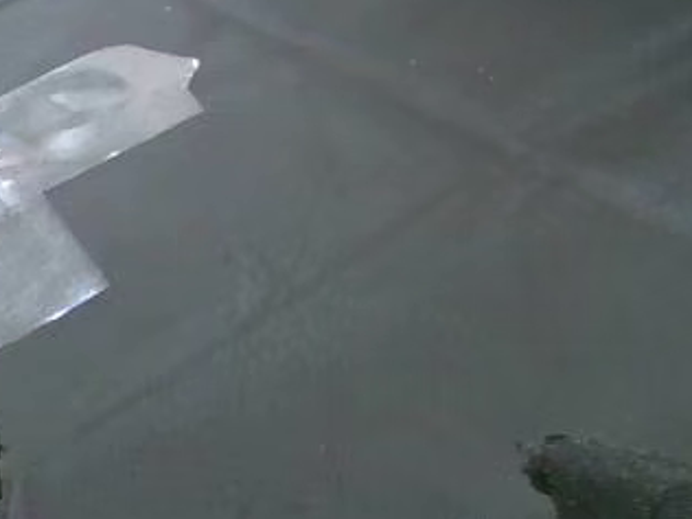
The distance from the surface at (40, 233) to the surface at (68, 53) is 9.9 centimetres.
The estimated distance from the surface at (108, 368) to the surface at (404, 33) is 13.9 centimetres.
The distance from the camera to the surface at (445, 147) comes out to 22.3 centimetres.
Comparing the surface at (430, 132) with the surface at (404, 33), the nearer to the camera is the surface at (430, 132).
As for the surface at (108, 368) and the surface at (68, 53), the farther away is the surface at (68, 53).
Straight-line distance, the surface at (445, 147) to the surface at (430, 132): 0.8 centimetres.
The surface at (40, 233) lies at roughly 22.2 centimetres from the camera.
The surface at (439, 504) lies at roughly 15.0 centimetres from the camera.
